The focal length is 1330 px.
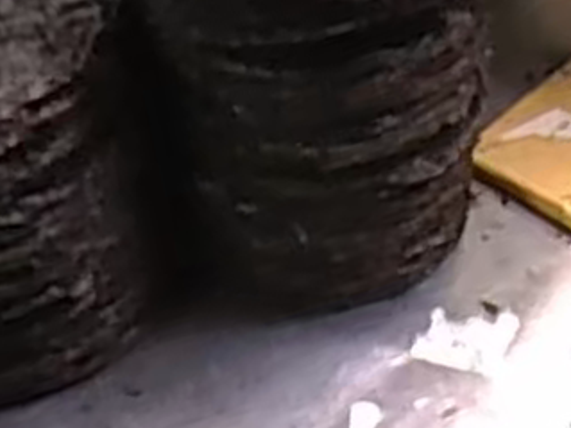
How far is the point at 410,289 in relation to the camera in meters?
0.858

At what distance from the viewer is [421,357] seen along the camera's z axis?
0.823 meters

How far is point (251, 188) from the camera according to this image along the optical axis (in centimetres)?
77.3

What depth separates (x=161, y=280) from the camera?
0.859 m

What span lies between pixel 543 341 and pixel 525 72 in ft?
0.827

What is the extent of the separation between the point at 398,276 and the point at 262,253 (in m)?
0.095

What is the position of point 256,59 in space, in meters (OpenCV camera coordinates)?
(-0.015, -0.080, 0.702)

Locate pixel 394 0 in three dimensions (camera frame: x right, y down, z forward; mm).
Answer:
(56, -111, 688)

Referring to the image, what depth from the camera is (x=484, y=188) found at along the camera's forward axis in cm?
91.6

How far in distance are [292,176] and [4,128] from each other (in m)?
0.158

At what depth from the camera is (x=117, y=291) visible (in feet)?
2.660

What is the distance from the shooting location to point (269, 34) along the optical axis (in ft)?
2.245

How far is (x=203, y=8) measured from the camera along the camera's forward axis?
689 mm

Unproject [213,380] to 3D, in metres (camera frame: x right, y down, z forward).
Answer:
(-0.042, 0.100, 0.827)

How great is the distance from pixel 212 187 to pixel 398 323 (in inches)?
5.93

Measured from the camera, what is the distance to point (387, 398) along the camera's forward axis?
0.804m
